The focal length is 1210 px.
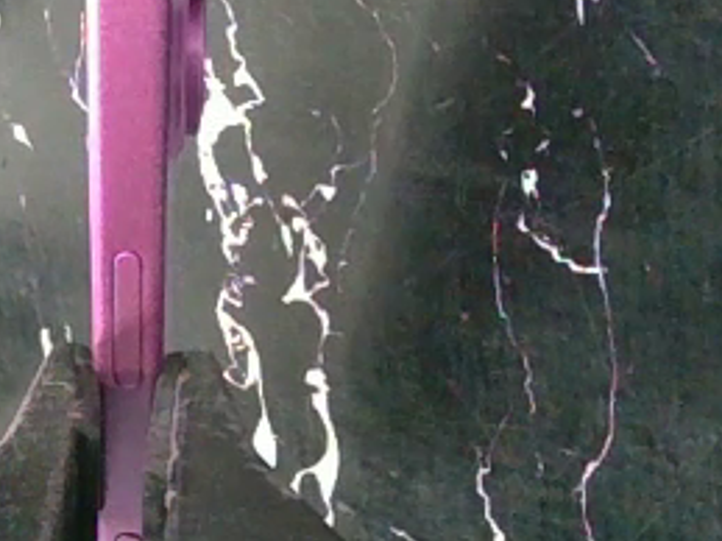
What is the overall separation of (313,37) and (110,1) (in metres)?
0.115

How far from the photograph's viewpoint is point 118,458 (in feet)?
0.388

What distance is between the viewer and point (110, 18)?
10.5 centimetres

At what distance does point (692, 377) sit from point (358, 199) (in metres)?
0.067

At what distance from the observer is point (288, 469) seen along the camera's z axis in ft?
0.846

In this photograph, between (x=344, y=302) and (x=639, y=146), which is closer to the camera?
(x=639, y=146)

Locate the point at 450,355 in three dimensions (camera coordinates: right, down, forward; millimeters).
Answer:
(15, 15, 219)

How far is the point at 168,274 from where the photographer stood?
0.266 m

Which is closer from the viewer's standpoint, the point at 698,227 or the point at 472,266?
the point at 698,227

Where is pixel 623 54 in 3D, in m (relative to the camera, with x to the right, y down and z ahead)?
(0.037, -0.031, 0.179)

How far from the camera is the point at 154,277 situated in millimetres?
121

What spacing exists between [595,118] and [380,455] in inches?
3.34

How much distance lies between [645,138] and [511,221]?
0.092 feet

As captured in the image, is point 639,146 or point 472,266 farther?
point 472,266

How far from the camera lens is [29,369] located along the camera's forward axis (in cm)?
32.1

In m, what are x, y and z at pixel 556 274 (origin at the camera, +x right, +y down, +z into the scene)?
(0.030, 0.001, 0.199)

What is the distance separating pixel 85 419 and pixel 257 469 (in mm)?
20

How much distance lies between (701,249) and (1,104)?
0.182 meters

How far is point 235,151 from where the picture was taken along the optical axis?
0.240 metres

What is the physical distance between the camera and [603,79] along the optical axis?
18.2cm

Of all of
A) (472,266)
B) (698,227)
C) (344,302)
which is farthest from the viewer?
(344,302)

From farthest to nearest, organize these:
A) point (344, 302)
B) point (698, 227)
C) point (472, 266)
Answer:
1. point (344, 302)
2. point (472, 266)
3. point (698, 227)

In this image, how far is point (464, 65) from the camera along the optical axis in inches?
7.77
